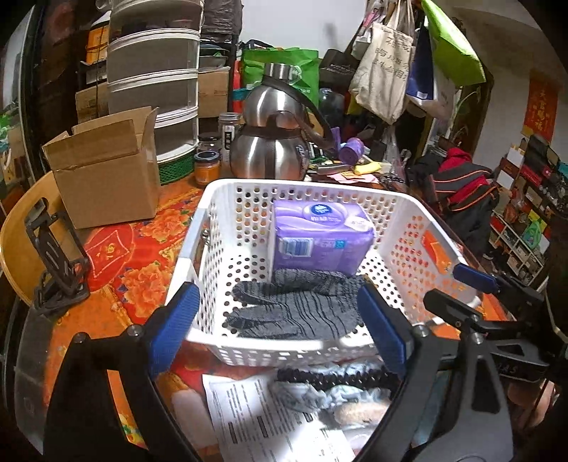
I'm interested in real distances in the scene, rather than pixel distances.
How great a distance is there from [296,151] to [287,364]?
0.351 metres

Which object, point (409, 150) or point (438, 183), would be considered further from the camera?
point (409, 150)

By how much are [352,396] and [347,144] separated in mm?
618

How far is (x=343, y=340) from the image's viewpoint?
12.4cm

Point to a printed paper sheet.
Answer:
[256, 416]

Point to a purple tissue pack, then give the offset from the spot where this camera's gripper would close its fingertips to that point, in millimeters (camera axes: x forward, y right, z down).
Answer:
(319, 238), offset (105, 45, -20)

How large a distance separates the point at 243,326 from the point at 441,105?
3.117ft

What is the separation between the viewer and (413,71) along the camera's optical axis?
1.778 ft

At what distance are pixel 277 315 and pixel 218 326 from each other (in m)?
0.073

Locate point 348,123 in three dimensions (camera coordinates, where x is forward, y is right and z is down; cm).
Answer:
(105.7, 37.9, -55.2)

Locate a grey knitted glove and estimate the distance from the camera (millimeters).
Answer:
[294,309], 252 millimeters

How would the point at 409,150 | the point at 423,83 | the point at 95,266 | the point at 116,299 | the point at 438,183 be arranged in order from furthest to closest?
the point at 409,150
the point at 438,183
the point at 423,83
the point at 95,266
the point at 116,299

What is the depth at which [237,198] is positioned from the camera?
28.5 cm

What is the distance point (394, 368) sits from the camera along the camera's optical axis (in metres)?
0.061

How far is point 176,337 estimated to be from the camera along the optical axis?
79 millimetres

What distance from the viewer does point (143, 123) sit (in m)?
0.273

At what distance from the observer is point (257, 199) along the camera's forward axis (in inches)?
11.62

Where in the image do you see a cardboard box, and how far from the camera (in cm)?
(106, 170), 28.0 cm

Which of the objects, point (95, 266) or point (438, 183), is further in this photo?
point (438, 183)

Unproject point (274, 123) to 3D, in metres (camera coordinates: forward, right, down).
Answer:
(0.360, -0.008, -0.179)

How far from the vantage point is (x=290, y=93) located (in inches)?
13.43

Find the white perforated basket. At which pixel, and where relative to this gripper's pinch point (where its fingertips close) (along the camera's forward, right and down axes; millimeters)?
(212, 198), offset (120, -78, -65)

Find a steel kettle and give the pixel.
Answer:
(273,149)
